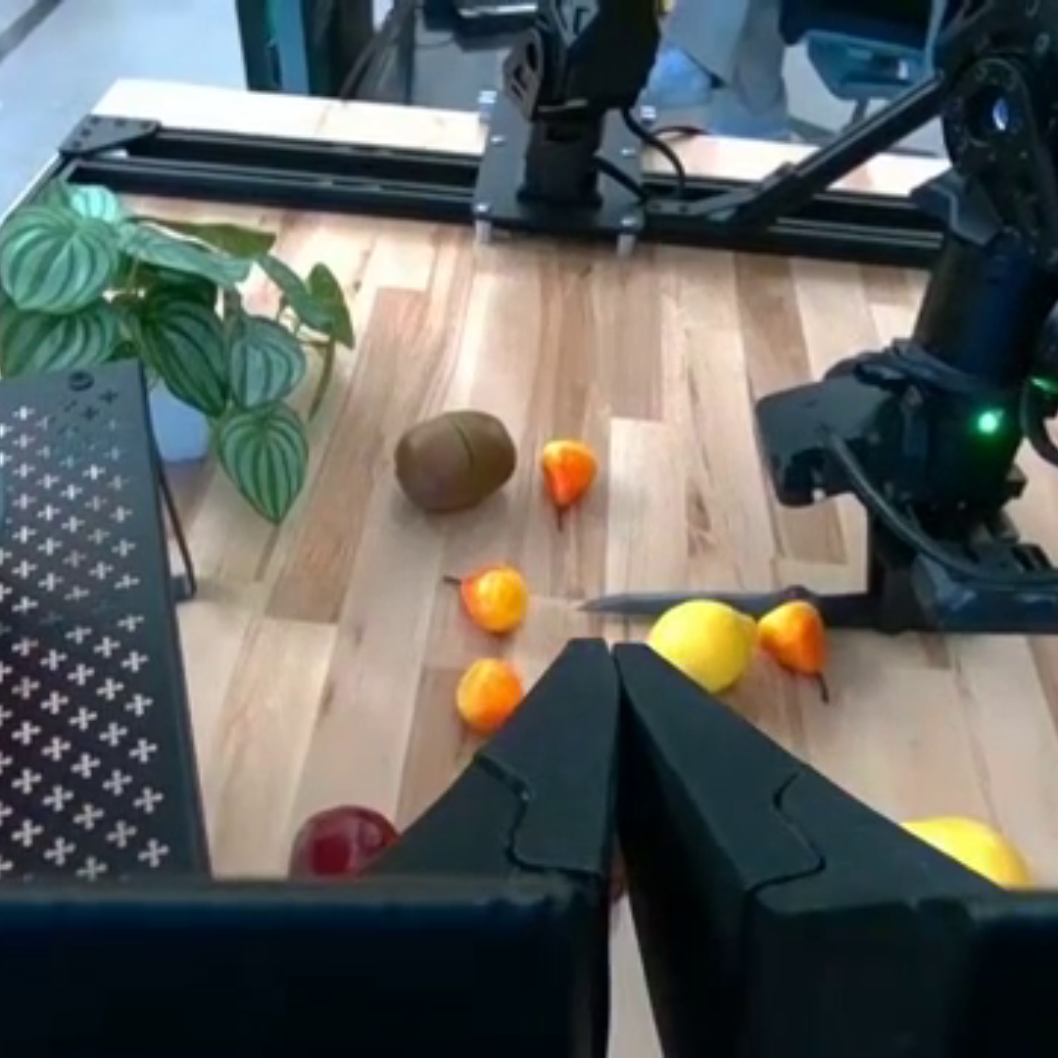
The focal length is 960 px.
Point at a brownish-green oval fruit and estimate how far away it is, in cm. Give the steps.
Pixel: (456, 445)
Endpoints: (401, 481), (511, 438)
Size in pixels = √((511 − 401)² + (481 − 438)²) = 118 px
Actual size ≈ 6.4 cm
Depth = focal length × actual size / size in pixels = 960 × 6.4 / 118 = 52.1 cm
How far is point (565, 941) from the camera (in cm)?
3.5
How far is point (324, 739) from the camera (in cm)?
43.2
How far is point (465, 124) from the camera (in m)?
0.82
